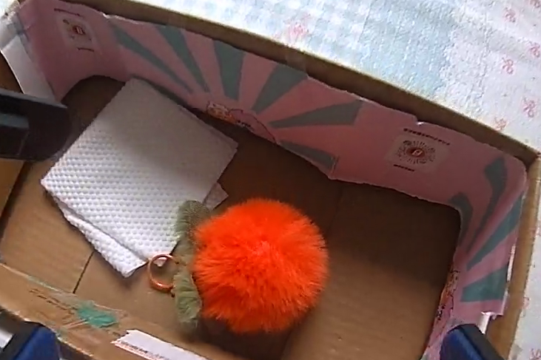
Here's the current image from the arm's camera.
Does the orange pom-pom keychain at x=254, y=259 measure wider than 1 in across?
yes
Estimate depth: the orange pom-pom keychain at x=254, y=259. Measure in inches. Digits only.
8.9
